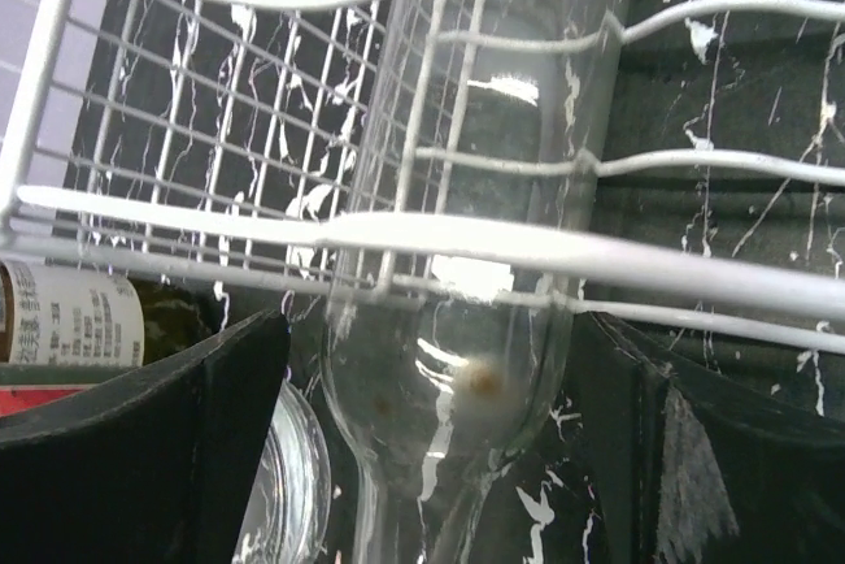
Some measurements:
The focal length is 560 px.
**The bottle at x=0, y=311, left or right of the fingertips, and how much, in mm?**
left: 150mm

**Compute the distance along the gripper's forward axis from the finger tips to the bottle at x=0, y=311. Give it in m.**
0.028m

